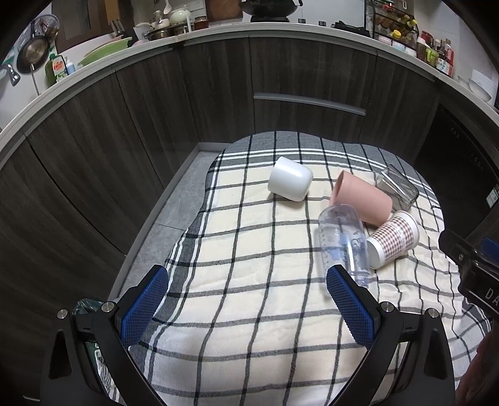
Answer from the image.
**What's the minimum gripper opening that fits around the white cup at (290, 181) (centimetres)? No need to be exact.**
It measures about 7 centimetres.

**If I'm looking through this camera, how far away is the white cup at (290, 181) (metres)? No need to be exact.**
It's roughly 0.31 metres from the lens.

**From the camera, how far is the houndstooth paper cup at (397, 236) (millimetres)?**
222 millimetres or so.

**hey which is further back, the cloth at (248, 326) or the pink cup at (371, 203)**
I think the pink cup.

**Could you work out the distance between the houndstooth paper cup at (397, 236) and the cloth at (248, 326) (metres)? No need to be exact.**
0.25 metres or so.

